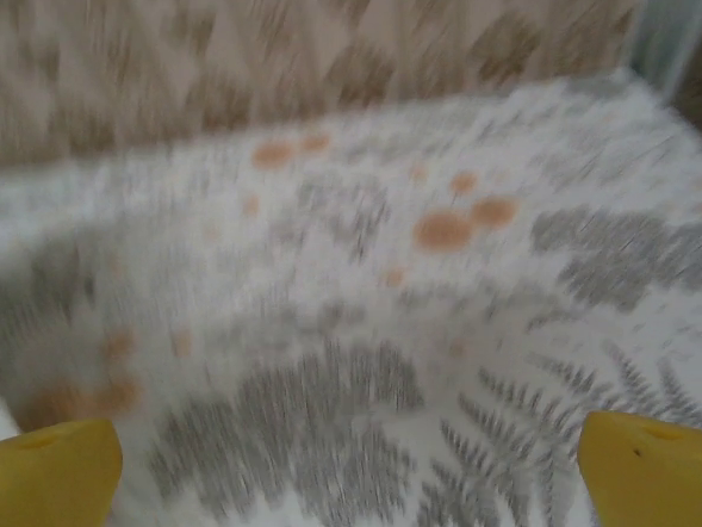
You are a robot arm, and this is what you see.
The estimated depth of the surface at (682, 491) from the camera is 2.7 inches.
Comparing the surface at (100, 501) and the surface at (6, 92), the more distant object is the surface at (6, 92).
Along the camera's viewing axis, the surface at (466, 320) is 11.2 inches out.
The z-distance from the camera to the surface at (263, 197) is 15.2 inches.
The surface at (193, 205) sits 15.4 inches from the camera.
